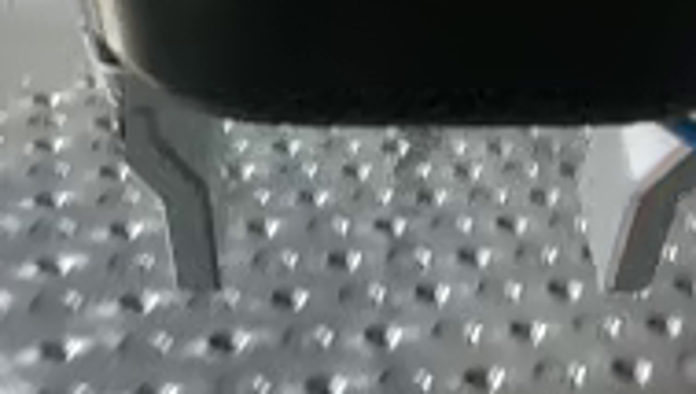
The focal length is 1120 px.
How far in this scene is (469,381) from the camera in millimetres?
194

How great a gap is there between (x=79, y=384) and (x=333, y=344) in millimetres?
45

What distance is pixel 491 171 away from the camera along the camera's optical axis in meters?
0.28

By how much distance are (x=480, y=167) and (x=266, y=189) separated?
0.06 metres

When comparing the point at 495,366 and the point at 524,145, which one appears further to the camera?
the point at 524,145

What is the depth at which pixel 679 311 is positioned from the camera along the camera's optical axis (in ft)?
0.73

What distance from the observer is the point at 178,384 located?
7.10 inches

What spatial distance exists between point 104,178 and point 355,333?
7.6 centimetres

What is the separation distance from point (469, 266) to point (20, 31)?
6.58 inches

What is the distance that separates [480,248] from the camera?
0.775 feet

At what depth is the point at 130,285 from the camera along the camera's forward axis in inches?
8.11

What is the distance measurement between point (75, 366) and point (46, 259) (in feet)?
0.12

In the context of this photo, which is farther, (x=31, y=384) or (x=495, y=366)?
(x=495, y=366)

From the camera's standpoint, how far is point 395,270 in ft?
0.73

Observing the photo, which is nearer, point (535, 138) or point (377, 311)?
point (377, 311)

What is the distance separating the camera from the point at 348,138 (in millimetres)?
284

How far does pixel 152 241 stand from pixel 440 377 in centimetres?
6.6

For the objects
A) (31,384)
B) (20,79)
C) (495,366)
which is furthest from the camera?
(20,79)

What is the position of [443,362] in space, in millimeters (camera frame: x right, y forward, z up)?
(17, 196, -29)

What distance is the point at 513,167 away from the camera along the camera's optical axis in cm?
27.8

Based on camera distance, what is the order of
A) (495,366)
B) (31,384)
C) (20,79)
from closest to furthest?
(31,384) < (495,366) < (20,79)

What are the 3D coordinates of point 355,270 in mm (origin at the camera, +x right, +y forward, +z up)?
(1, 222, -15)

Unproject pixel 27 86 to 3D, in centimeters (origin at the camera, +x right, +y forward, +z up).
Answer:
(-8.3, 28.9, 2.9)
